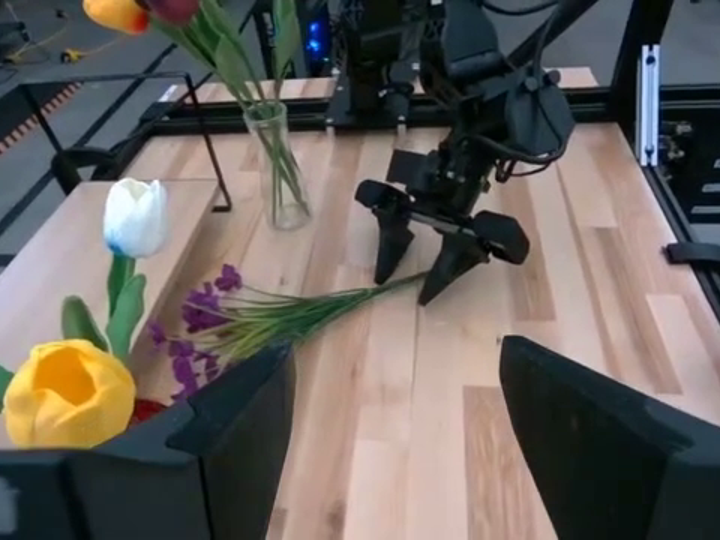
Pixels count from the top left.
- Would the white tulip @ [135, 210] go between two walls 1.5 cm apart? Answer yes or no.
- No.
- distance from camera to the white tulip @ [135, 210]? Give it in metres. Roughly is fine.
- Depth: 0.27 m.
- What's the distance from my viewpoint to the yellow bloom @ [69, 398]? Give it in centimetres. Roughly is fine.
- It's roughly 13 cm from the lens.
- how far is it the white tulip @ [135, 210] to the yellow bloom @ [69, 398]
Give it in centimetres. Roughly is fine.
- About 16 cm, straight-line.
